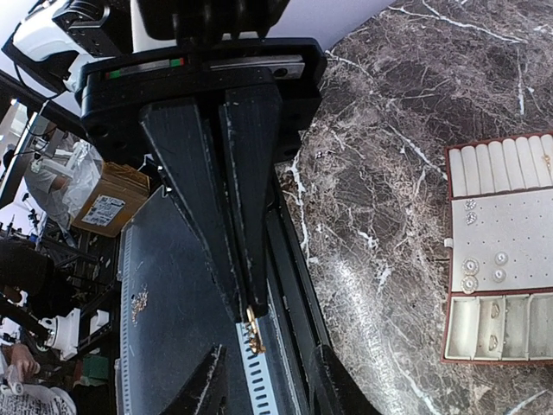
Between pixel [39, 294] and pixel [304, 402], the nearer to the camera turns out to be pixel [304, 402].
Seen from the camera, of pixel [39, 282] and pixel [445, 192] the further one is pixel [39, 282].
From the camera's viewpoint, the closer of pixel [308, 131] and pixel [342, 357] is pixel [342, 357].
